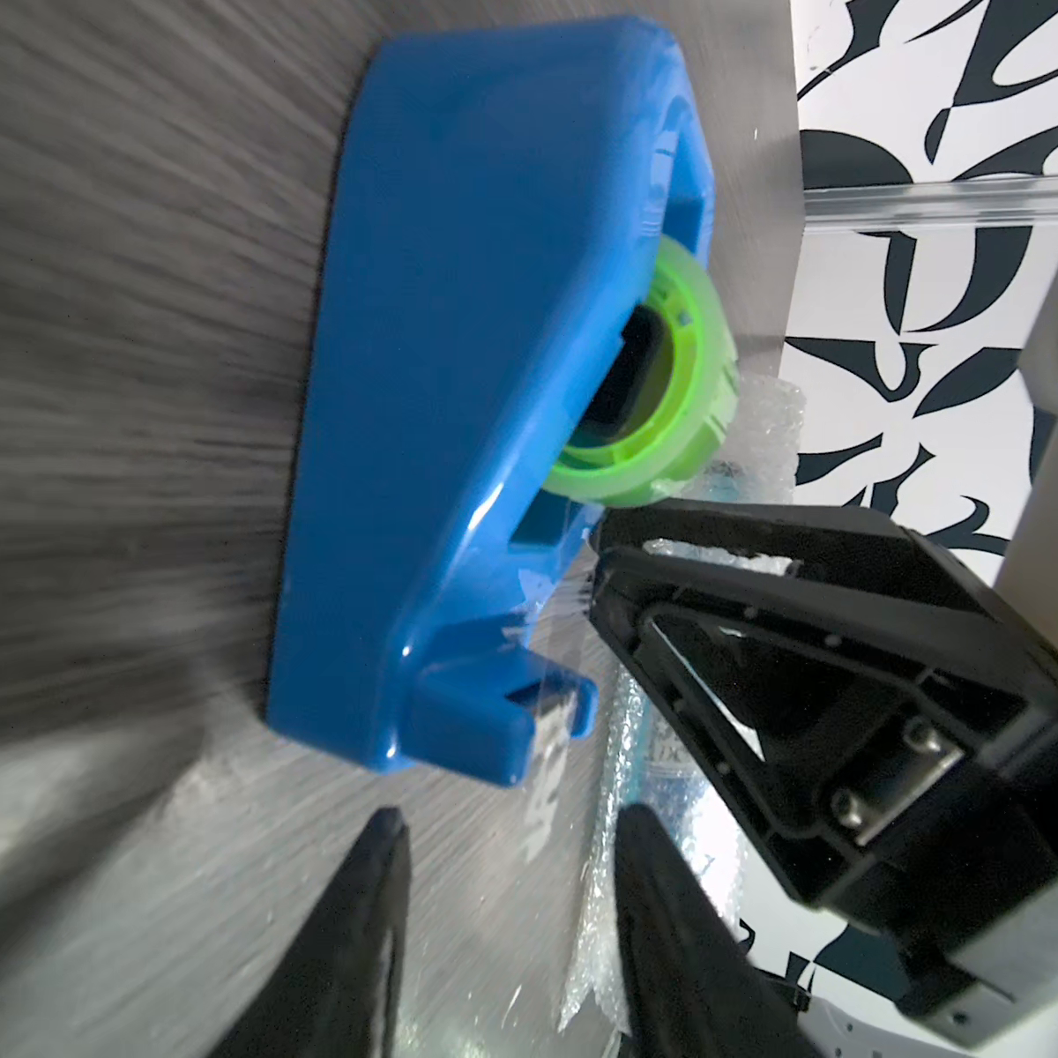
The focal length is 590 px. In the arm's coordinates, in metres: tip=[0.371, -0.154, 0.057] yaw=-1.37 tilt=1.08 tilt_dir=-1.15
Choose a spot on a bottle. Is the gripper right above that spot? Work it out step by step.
Bottle: pixel (651, 761)
Going straight down, the gripper lands at: (316, 766)
Error right in the picture ≈ 0.184 m
Error up in the picture ≈ -0.113 m
Picture right, in the arm's axes = (cos(yaw), sin(yaw)) = (cos(-1.37), sin(-1.37)) = (0.199, -0.980)
Picture up, in the arm's axes = (-sin(yaw), cos(yaw)) = (0.980, 0.199)
Move = error right × picture right + error up × picture up = 0.184 × (0.199, -0.980) + (-0.113) × (0.980, 0.199) = (-0.074, -0.203) m
Target = tip + move = (0.371, -0.154) + (-0.074, -0.203) = (0.297, -0.357) m
Distance to move = √((-0.074)² + (-0.203)²) = 0.216 m
Lined up (within 0.02 m)? 0.216 ≥ 0.02, so no
